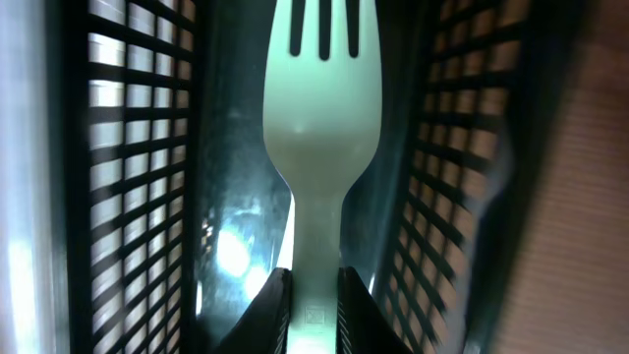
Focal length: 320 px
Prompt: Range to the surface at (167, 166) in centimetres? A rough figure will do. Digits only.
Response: 13

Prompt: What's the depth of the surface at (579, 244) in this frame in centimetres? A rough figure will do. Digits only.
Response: 17

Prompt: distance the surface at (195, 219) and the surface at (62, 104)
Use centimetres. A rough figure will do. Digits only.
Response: 10

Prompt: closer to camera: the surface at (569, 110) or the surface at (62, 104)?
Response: surface at (62, 104)

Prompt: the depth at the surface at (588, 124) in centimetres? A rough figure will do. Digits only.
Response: 16

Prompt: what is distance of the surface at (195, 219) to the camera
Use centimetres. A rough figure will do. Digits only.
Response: 16

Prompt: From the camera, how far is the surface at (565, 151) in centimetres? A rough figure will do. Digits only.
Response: 16

